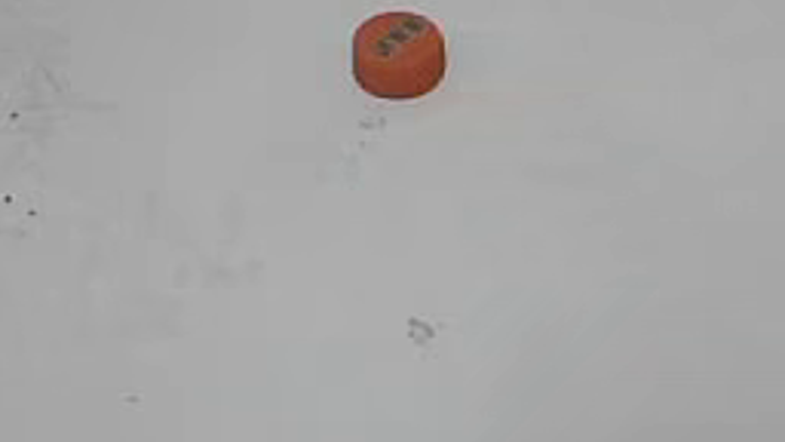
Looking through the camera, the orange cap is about 47 centimetres away.
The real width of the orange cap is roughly 3 centimetres.
